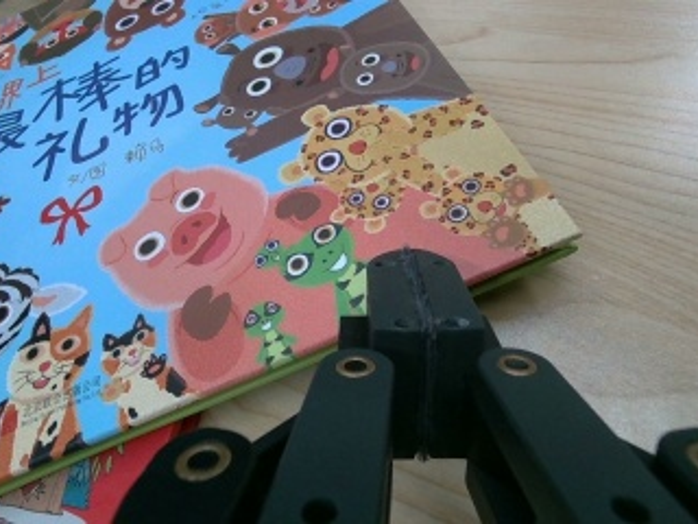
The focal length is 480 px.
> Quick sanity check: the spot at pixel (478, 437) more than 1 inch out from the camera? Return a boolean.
true
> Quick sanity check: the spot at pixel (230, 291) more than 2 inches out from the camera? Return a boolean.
true
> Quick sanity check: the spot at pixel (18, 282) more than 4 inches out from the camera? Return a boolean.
true
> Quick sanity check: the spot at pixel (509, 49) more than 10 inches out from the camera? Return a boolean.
false
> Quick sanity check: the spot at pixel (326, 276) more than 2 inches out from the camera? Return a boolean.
true
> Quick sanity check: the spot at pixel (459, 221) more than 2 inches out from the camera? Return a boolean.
true
